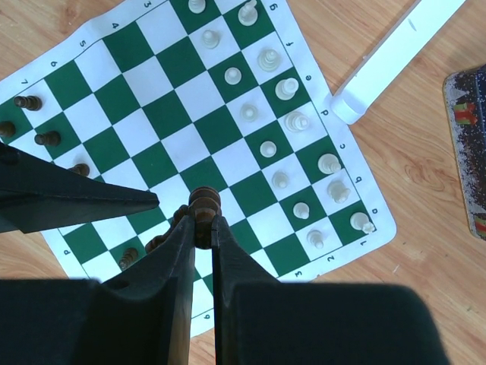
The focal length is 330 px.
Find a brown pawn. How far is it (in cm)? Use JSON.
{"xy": [29, 103], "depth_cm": 31.5}
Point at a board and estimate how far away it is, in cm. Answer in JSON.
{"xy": [141, 103], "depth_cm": 32.3}
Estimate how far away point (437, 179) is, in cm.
32.2
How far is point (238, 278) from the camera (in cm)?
7.8
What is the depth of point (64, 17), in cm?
31.5
